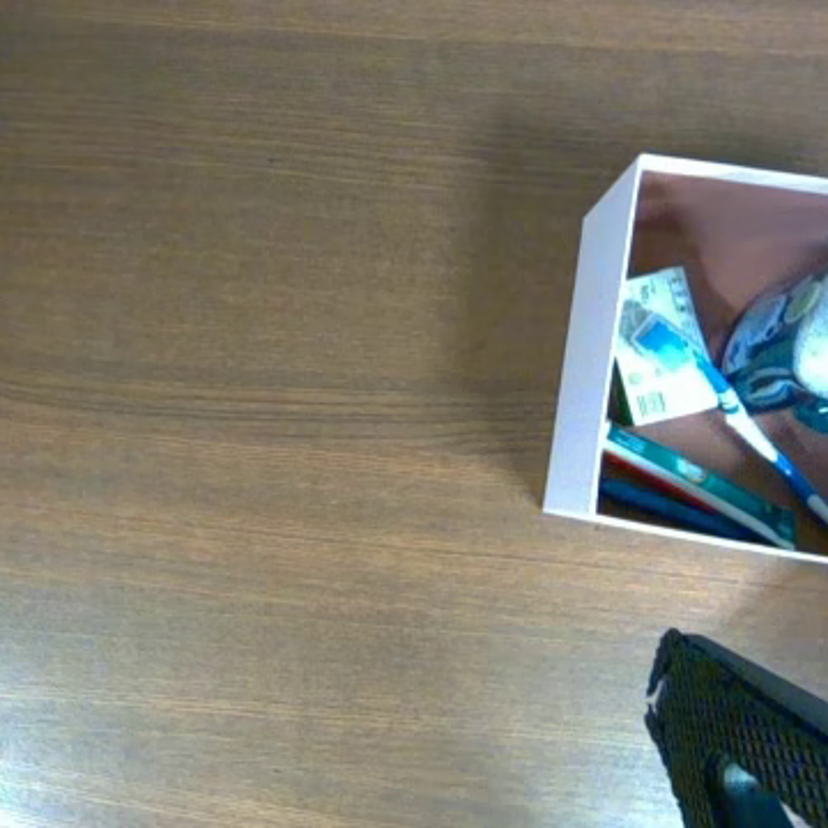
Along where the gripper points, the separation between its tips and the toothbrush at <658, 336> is 33.2 centimetres.
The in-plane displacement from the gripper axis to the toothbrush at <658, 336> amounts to 20.1 centimetres right and 7.5 centimetres down.
